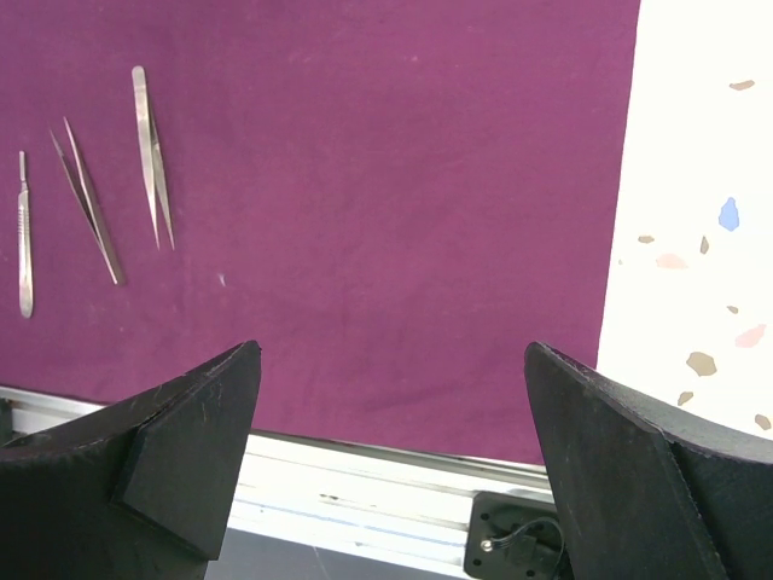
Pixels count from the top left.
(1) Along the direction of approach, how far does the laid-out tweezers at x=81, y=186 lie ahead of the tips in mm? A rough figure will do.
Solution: 219mm
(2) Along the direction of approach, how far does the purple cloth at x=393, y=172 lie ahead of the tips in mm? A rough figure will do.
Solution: 193mm
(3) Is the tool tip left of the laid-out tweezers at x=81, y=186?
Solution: No
